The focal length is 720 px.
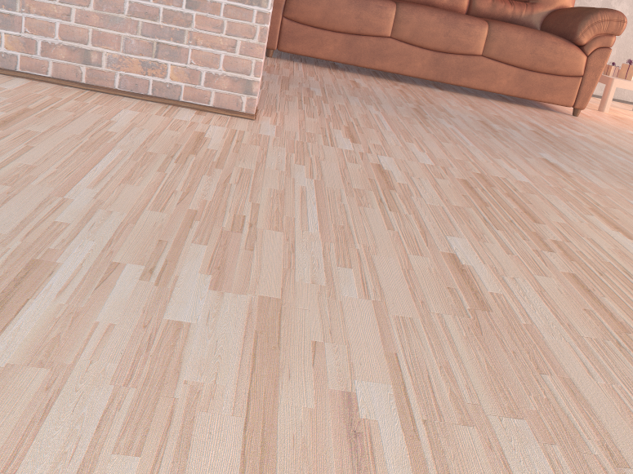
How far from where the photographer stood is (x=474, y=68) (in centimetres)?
430

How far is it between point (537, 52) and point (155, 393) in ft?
12.9

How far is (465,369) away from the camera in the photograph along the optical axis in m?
1.05

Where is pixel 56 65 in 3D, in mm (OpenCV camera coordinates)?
(-841, -556, 2368)

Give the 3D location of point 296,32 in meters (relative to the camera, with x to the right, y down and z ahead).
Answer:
(-0.11, -1.19, 4.20)

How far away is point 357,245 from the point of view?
146 centimetres

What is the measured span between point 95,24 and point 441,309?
5.38ft

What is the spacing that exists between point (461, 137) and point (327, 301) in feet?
6.21

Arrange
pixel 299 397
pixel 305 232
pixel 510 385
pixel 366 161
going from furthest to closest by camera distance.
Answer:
pixel 366 161, pixel 305 232, pixel 510 385, pixel 299 397

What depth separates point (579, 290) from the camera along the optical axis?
1452 mm

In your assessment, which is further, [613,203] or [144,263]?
[613,203]

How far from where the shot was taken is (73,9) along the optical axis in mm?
2312

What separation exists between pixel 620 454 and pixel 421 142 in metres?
1.85

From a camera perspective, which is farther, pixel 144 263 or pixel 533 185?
pixel 533 185

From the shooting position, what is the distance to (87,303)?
1023 millimetres

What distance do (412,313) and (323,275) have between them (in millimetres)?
179

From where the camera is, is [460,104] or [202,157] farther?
[460,104]

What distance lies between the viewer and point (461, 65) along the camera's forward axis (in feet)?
14.1

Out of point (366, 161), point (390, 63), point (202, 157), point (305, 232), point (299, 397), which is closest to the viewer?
point (299, 397)

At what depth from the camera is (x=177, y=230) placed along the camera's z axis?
53.3 inches

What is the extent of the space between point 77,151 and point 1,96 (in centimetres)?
54

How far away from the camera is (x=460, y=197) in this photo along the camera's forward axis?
198 centimetres

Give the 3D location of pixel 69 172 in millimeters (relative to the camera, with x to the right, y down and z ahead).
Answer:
(-525, -137, 1554)
